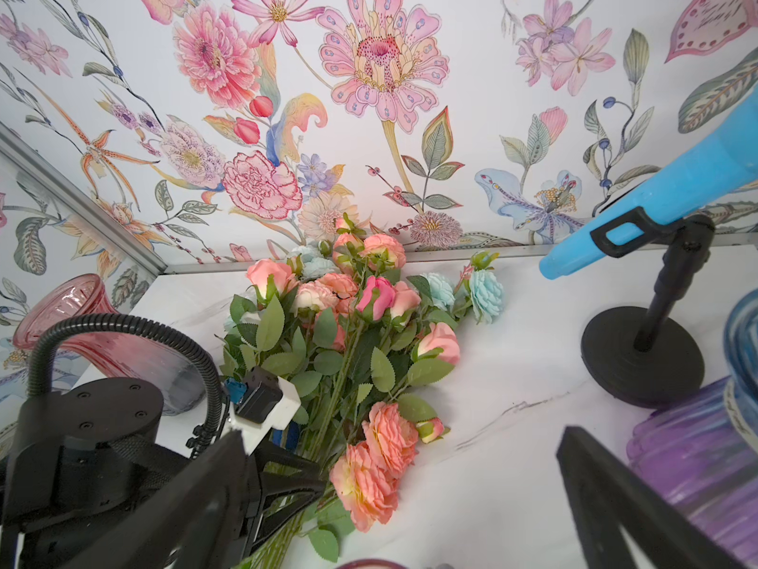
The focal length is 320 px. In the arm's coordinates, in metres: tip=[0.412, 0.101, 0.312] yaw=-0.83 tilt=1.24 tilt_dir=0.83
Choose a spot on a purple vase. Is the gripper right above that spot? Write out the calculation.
Purple vase: pixel (747, 502)
Going straight down, the gripper lands at: (487, 556)
Offset right in the image ≈ 0.172 m
Offset up in the image ≈ 0.013 m
Image right, in the arm's axes = (cos(yaw), sin(yaw)) = (cos(-0.83), sin(-0.83)) = (0.675, -0.738)
Image up, in the arm's axes = (-sin(yaw), cos(yaw)) = (0.738, 0.675)
Move = offset right * image right + offset up * image up = 0.172 * (0.675, -0.738) + 0.013 * (0.738, 0.675) = (0.126, -0.118) m
Target = tip + move = (0.412, 0.101) + (0.126, -0.118) = (0.538, -0.017) m
Distance to move = sqrt(0.126^2 + (-0.118)^2) = 0.173 m
Lined up (within 0.02 m)? 0.173 >= 0.02, so no
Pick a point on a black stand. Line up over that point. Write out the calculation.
Black stand: pixel (643, 360)
Going straight down, the gripper lands at: (487, 556)
Offset right in the image ≈ 0.197 m
Offset up in the image ≈ 0.149 m
Image right, in the arm's axes = (cos(yaw), sin(yaw)) = (cos(-0.83), sin(-0.83)) = (0.675, -0.738)
Image up, in the arm's axes = (-sin(yaw), cos(yaw)) = (0.738, 0.675)
Move = offset right * image right + offset up * image up = 0.197 * (0.675, -0.738) + 0.149 * (0.738, 0.675) = (0.243, -0.045) m
Target = tip + move = (0.412, 0.101) + (0.243, -0.045) = (0.655, 0.056) m
Distance to move = sqrt(0.243^2 + (-0.045)^2) = 0.247 m
Lined up already (within 0.02 m)? 0.247 >= 0.02, so no
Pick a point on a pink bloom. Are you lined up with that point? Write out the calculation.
Pink bloom: pixel (384, 52)
Going straight down, the gripper lands at: (487, 556)
Offset right in the image ≈ -0.018 m
Offset up in the image ≈ 0.389 m
Image right, in the arm's axes = (cos(yaw), sin(yaw)) = (cos(-0.83), sin(-0.83)) = (0.675, -0.738)
Image up, in the arm's axes = (-sin(yaw), cos(yaw)) = (0.738, 0.675)
Move = offset right * image right + offset up * image up = -0.018 * (0.675, -0.738) + 0.389 * (0.738, 0.675) = (0.275, 0.276) m
Target = tip + move = (0.412, 0.101) + (0.275, 0.276) = (0.687, 0.377) m
Distance to move = sqrt(0.275^2 + 0.276^2) = 0.390 m
Lined up (within 0.02 m)? 0.390 >= 0.02, so no
